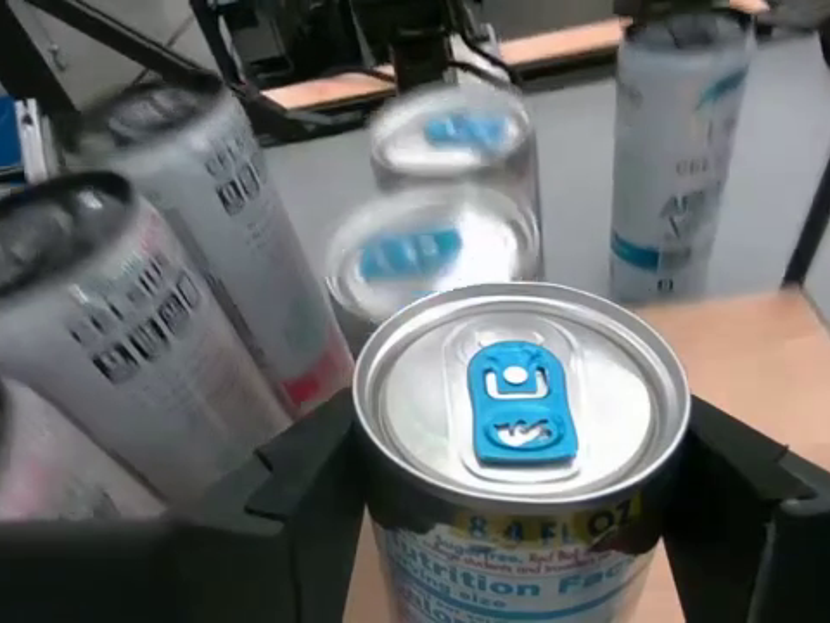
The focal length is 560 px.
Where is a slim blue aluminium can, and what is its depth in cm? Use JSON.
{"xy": [685, 54], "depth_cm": 23.5}
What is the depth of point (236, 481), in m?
0.07
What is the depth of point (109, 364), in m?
0.13
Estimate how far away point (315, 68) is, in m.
2.71
